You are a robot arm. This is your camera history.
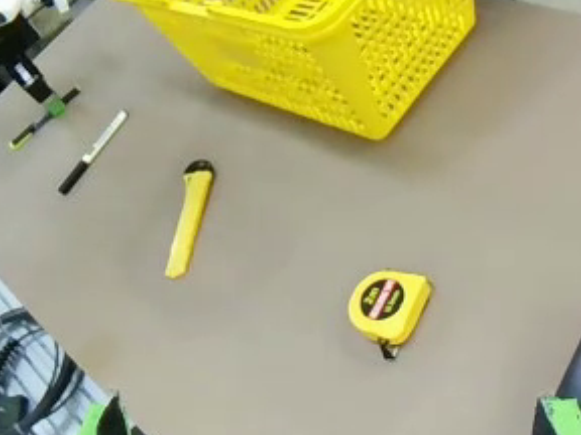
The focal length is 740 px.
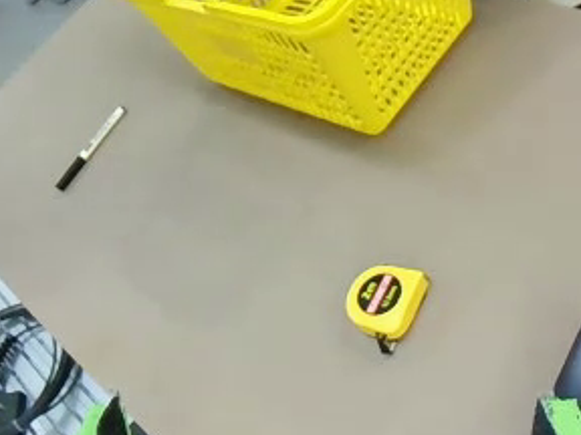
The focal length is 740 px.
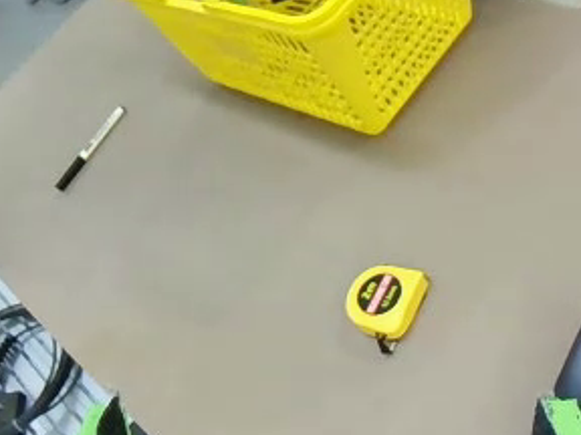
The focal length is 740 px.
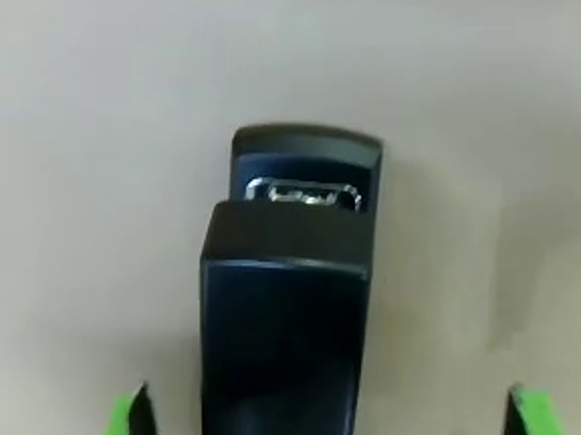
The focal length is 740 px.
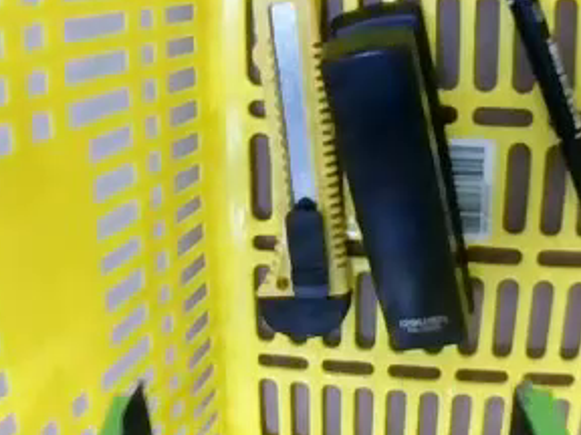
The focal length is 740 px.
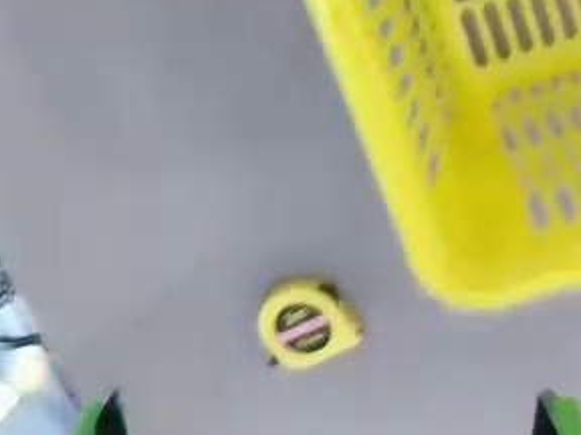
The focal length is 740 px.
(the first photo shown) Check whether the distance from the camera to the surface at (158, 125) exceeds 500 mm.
Yes
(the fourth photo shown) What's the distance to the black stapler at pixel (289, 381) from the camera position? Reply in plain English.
The black stapler at pixel (289, 381) sits 156 mm from the camera.
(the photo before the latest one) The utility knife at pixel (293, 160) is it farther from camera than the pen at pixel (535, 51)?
Yes
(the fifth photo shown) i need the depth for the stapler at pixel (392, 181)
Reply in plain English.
The stapler at pixel (392, 181) appears at a camera distance of 240 mm.
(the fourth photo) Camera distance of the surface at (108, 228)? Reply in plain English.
Measured from the camera, the surface at (108, 228) is 202 mm away.
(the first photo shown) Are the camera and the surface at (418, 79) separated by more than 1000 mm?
No
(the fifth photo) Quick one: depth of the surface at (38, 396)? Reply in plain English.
The depth of the surface at (38, 396) is 206 mm.
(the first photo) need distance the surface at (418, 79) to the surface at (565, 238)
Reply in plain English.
The surface at (418, 79) and the surface at (565, 238) sit about 225 mm from each other.
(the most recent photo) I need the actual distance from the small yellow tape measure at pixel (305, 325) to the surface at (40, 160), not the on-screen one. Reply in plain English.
The small yellow tape measure at pixel (305, 325) and the surface at (40, 160) are 192 mm apart.
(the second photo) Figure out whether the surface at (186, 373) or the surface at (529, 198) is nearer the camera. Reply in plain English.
Of the surface at (529, 198) and the surface at (186, 373), the camera is closer to the surface at (529, 198).
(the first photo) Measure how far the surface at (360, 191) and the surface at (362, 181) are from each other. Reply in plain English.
The direct distance between the surface at (360, 191) and the surface at (362, 181) works out to 14 mm.
